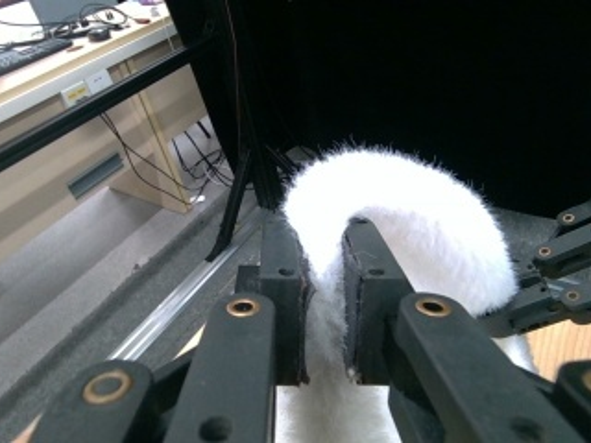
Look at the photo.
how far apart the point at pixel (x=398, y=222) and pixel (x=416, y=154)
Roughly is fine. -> Estimated: 1.3 m.
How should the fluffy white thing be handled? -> Grip it gently, without pulling or tearing it
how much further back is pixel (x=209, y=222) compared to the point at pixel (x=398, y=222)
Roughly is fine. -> I'd say 1.5 m.
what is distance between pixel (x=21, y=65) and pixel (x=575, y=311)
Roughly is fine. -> 1.5 m
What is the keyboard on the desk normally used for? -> Typing on a computer
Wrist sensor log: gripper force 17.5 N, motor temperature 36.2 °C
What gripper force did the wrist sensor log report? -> The gripper force was 17.5 N.
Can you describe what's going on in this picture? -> A dark robotic gripper is closed around a fluffy white item, with part of another gripper visible at the right. Behind it are a black backdrop, a metal frame and a grey floor. A desk with a keyboard, a mouse and some cables stands at the upper left.
